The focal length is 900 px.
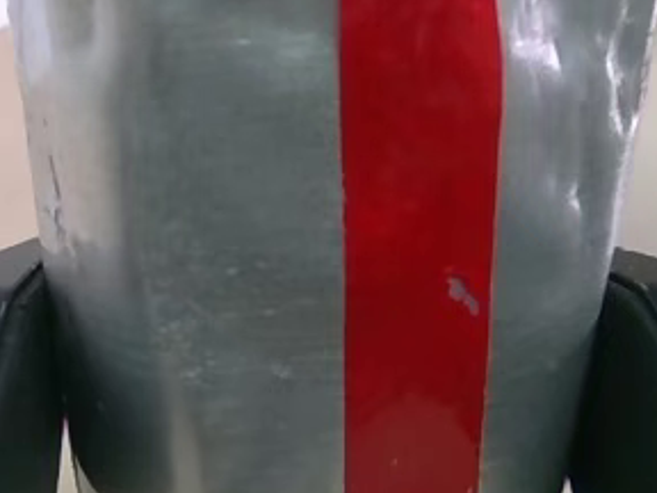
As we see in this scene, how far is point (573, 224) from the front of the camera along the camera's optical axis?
0.232ft

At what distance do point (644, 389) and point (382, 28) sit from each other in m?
0.038

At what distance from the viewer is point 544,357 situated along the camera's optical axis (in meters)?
0.075

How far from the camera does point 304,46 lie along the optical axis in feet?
0.196

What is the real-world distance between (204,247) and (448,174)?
0.71 inches

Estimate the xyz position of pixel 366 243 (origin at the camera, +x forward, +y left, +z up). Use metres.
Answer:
(0.065, -0.003, 0.000)

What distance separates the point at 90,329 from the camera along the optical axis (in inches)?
2.91

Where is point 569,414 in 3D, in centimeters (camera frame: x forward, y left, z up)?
(8.3, -2.1, -1.5)

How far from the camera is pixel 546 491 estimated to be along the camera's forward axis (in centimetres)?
8.5

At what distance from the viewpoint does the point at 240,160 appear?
62mm

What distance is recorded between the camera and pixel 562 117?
0.067 metres

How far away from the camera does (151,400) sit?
0.240 feet

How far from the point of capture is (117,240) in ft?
0.220

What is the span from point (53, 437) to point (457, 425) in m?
0.039

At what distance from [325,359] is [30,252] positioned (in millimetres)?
32

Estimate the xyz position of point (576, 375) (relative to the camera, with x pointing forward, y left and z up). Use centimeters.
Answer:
(8.0, -2.1, -1.1)

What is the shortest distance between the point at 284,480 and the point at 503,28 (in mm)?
39
